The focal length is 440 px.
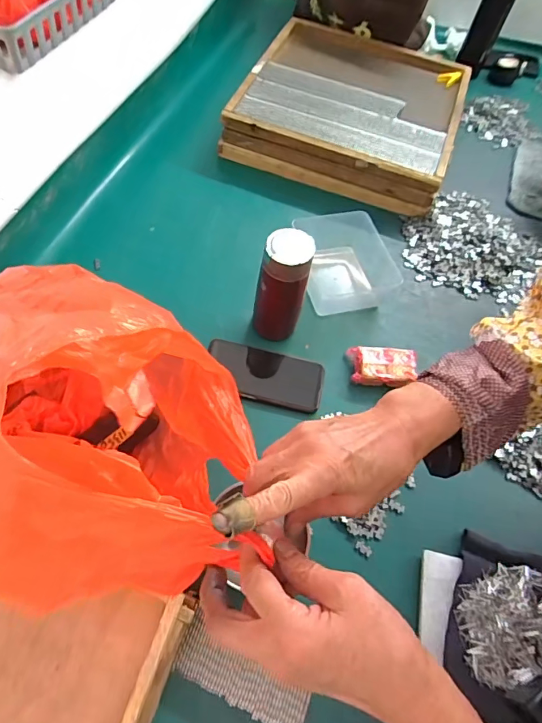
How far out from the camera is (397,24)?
0.884 m

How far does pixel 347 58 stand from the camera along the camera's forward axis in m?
0.890

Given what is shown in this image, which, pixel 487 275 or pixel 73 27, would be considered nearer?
pixel 73 27

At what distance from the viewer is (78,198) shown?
67.5 cm

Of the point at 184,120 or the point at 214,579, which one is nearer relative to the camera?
the point at 214,579

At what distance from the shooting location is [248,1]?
994 millimetres

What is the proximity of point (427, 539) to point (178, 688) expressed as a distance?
1.025 feet

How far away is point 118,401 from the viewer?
31.0 cm

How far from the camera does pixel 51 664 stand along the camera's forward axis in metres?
0.381

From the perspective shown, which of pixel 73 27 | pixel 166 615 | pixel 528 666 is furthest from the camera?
pixel 73 27

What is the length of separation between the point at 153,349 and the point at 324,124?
61.4 cm

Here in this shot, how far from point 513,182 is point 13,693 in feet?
3.398

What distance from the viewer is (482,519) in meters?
0.543

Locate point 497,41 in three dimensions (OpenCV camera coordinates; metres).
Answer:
(0.491, -0.697, 0.982)

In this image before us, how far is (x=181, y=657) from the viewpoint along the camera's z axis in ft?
1.420

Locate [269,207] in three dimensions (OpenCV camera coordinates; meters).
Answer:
(-0.003, -0.270, 0.776)

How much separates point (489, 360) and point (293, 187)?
57.0cm

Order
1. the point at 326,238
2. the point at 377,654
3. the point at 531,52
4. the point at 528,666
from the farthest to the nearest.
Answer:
1. the point at 531,52
2. the point at 326,238
3. the point at 528,666
4. the point at 377,654

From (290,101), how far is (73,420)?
66.2 centimetres

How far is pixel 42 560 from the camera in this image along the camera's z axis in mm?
266

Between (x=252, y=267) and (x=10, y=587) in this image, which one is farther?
(x=252, y=267)

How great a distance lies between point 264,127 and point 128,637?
0.744 meters

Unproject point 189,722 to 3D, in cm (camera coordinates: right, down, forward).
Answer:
(-7.8, 34.4, 42.5)
